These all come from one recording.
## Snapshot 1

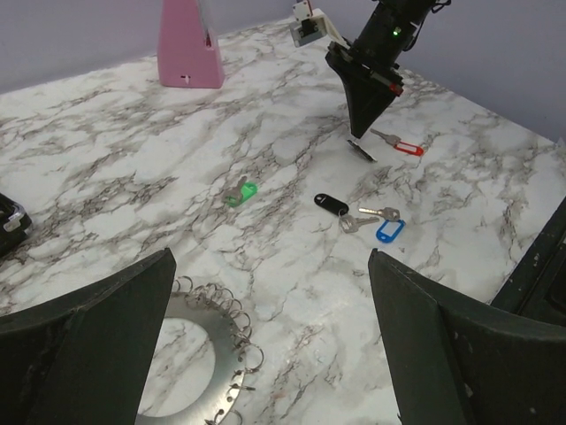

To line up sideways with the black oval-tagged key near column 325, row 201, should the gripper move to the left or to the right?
right

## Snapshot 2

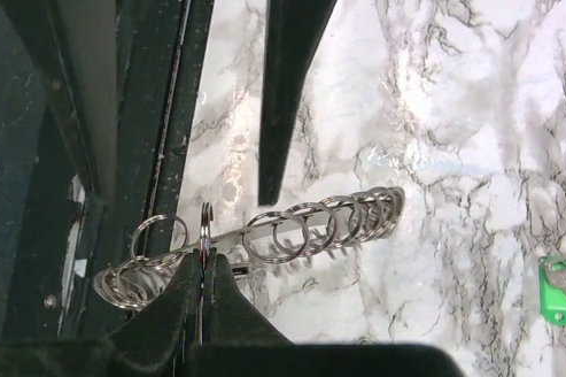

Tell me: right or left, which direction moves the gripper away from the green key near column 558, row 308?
left

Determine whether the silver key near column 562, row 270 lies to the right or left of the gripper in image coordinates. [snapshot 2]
right

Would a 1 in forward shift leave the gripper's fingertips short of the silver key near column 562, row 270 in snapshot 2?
yes

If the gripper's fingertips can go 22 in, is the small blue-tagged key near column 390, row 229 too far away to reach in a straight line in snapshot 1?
no

